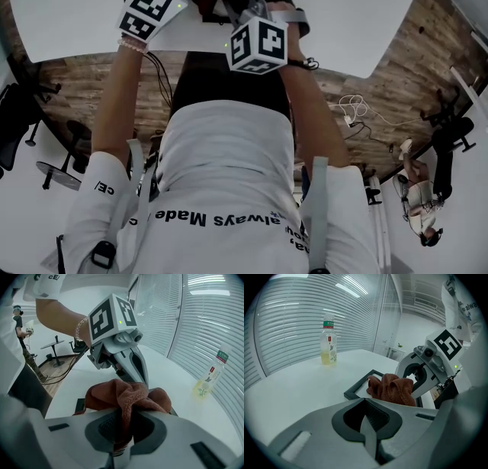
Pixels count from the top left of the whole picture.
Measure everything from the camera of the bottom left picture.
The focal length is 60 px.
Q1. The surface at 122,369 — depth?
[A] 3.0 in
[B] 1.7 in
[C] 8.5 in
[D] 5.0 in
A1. [D]

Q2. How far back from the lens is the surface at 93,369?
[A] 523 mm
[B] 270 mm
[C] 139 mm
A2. [B]

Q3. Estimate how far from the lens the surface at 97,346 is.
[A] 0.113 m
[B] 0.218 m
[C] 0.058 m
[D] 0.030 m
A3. [A]

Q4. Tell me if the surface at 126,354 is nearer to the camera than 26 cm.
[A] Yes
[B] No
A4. [A]

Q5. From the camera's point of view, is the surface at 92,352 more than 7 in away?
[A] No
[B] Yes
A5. [A]

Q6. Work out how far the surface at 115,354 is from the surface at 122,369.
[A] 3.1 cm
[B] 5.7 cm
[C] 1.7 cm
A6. [A]

